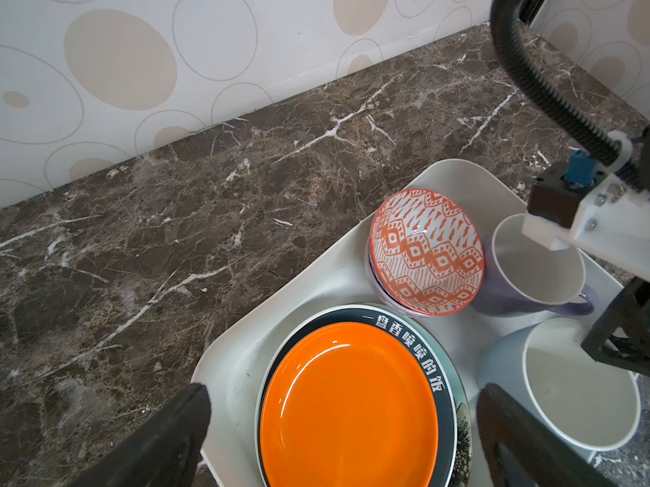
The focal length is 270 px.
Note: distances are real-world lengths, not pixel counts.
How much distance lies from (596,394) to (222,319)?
0.353 meters

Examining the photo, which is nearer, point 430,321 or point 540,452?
point 540,452

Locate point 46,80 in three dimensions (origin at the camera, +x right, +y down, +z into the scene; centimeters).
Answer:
(-29.8, -16.4, 31.6)

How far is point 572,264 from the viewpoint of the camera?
0.810ft

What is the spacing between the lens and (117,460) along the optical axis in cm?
6.6

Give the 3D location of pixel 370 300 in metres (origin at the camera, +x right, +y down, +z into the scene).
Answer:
(0.054, 0.062, 0.315)

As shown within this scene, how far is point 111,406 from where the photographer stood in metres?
0.285

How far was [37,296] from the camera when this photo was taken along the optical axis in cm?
32.8

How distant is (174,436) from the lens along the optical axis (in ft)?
0.255

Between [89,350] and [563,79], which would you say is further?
[563,79]

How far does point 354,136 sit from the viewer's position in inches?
16.47

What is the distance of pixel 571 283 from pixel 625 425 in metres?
0.105

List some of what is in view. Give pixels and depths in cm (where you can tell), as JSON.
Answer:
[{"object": "orange plate", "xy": [349, 405], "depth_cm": 24.4}, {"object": "lavender mug", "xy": [534, 266]}, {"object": "red-patterned bowl", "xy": [425, 248], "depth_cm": 30.0}]

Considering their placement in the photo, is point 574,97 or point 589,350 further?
point 574,97

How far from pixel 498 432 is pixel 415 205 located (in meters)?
0.228

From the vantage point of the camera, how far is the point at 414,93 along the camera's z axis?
45.6 cm

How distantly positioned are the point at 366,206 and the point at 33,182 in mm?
436

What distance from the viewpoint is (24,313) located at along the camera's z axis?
0.321 meters
